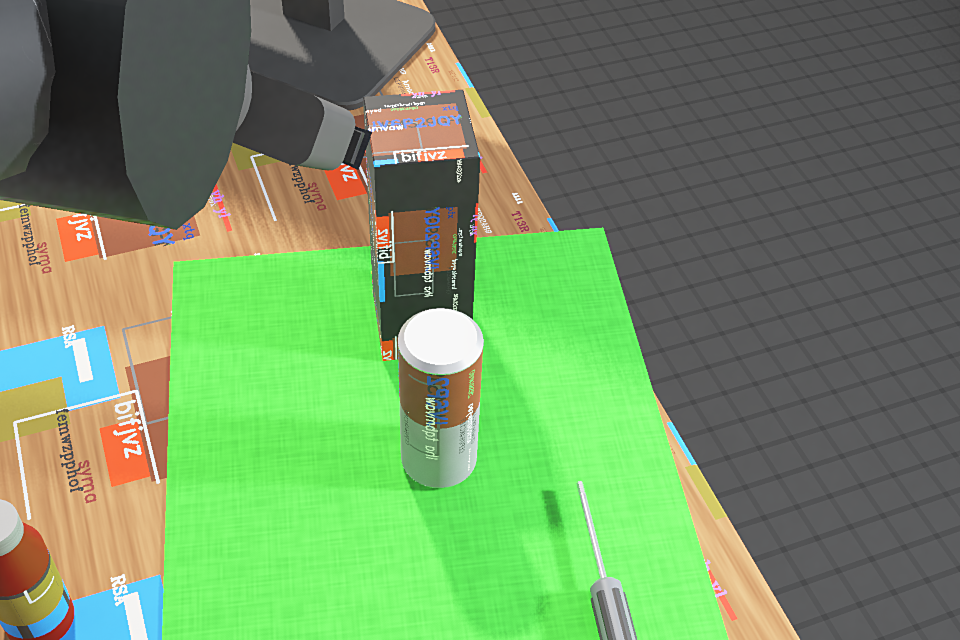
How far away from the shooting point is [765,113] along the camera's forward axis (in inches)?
97.18

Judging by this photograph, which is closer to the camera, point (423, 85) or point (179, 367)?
point (179, 367)

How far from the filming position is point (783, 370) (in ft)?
6.608

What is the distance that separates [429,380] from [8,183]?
1.397 feet

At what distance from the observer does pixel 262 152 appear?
0.474m

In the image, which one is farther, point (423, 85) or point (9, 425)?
point (423, 85)

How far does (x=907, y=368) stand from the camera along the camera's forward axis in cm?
202.7

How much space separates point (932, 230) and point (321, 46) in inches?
59.78

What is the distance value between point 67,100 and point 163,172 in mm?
38

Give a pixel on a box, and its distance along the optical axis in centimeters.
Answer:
[420,207], 77.4 centimeters

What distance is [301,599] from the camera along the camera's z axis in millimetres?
757

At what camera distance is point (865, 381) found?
2.004 m

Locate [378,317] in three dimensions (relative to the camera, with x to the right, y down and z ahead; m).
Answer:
(-0.076, -0.002, 0.880)

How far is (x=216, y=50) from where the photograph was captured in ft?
1.128

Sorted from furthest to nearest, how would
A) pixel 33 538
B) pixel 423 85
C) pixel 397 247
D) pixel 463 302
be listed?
pixel 423 85 → pixel 463 302 → pixel 397 247 → pixel 33 538

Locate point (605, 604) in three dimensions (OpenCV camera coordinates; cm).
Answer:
(7.8, 17.8, 73.9)

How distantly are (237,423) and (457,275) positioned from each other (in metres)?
0.190

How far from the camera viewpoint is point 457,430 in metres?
0.765
